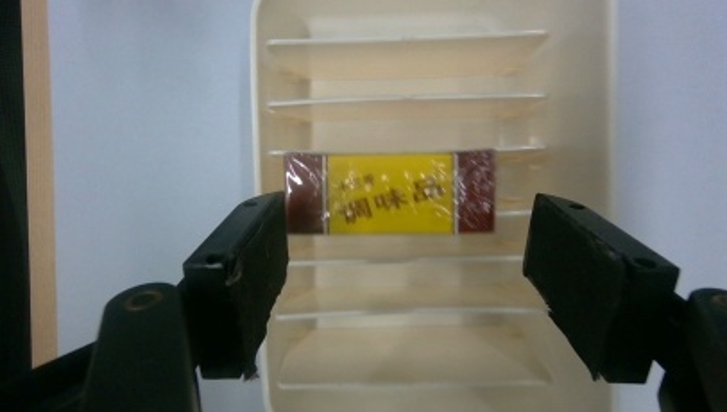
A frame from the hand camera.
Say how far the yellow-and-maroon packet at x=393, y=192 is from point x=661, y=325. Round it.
7 cm
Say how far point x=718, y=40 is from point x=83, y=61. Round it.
38 cm
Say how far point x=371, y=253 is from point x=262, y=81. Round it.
11 cm
